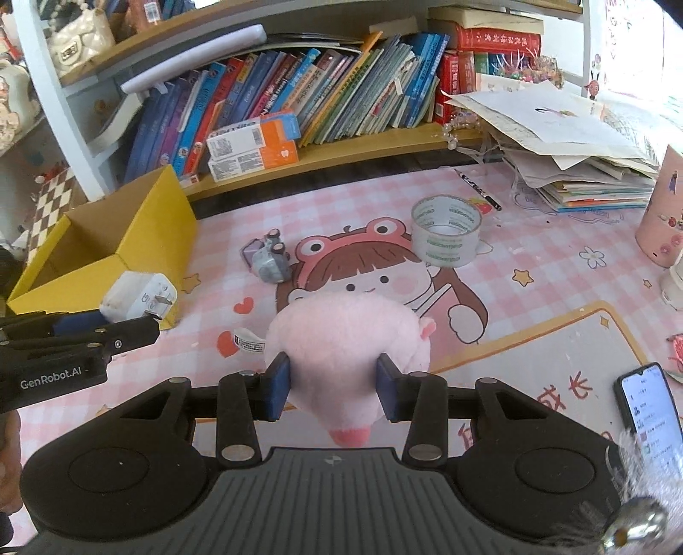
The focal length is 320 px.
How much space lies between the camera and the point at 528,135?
28.2cm

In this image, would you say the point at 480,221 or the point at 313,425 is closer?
the point at 313,425

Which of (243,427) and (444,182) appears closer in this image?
(243,427)

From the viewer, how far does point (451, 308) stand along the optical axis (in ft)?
0.986

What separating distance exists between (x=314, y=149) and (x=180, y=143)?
0.795 feet

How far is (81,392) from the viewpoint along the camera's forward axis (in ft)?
0.951

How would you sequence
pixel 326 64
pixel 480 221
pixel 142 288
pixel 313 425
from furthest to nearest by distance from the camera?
1. pixel 326 64
2. pixel 480 221
3. pixel 313 425
4. pixel 142 288

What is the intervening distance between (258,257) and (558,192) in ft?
1.355

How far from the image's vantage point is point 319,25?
491 millimetres

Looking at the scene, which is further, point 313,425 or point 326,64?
point 326,64

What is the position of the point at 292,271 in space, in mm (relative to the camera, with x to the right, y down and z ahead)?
(-46, -15, 374)

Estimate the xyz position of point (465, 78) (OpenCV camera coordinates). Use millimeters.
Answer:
(258, -398, 482)

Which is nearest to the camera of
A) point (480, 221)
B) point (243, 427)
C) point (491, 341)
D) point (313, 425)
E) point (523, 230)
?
point (243, 427)

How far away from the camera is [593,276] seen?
0.289 metres

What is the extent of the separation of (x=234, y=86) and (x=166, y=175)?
0.195 metres

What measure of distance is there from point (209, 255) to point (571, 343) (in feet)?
1.493

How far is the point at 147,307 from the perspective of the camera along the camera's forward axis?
18.5 cm

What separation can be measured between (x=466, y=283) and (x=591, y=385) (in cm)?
17.4

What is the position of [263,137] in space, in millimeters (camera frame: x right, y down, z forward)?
(-107, -230, 454)

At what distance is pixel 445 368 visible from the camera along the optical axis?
25.9cm

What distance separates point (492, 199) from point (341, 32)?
18.07 inches

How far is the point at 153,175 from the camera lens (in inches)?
16.09

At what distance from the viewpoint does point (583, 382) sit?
214 mm
